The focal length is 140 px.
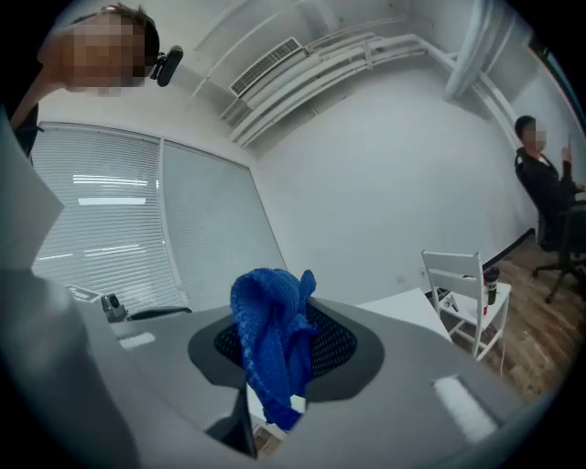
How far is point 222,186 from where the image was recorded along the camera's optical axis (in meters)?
1.19

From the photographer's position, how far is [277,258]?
1.47 m

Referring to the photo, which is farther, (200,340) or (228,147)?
(228,147)

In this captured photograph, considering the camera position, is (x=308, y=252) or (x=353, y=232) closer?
(x=353, y=232)

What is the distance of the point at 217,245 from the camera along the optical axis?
95.9 centimetres

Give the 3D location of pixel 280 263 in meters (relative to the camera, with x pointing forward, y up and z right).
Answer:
(1.483, -0.348, -0.122)

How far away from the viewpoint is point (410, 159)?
105.7cm

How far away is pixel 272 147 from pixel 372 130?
4.186 feet

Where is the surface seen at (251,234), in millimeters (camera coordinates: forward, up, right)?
(1289, -34, -386)

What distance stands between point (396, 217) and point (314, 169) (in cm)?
102.7

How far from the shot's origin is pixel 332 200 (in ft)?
4.76

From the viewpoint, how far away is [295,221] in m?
1.66

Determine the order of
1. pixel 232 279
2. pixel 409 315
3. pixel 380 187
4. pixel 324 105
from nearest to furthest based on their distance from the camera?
pixel 409 315, pixel 232 279, pixel 380 187, pixel 324 105

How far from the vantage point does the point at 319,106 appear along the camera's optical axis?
141.5cm

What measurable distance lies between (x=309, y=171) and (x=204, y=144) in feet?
3.87

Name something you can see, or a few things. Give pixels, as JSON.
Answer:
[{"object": "cloth", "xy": [272, 339]}]

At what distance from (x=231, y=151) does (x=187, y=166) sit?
69.2 cm

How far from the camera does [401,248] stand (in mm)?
1201
